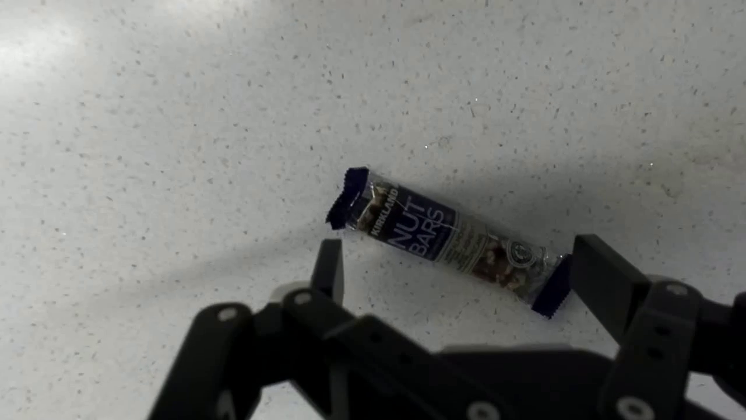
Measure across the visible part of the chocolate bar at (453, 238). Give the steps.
Actual size ≈ 3.4 cm
Edges: (443, 265), (464, 214)
Size in pixels = √((464 - 443)² + (265 - 214)²) = 55 px
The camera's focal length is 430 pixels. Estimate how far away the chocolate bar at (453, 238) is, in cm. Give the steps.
Distance from the camera = focal length · actual size / size in pixels = 430 · 3.4 / 55 = 26.6 cm
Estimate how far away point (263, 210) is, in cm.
26.5
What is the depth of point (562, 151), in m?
0.266
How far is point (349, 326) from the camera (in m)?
0.094
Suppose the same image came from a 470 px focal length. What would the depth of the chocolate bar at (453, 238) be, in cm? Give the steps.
Distance from the camera = focal length · actual size / size in pixels = 470 · 3.4 / 55 = 29.1 cm
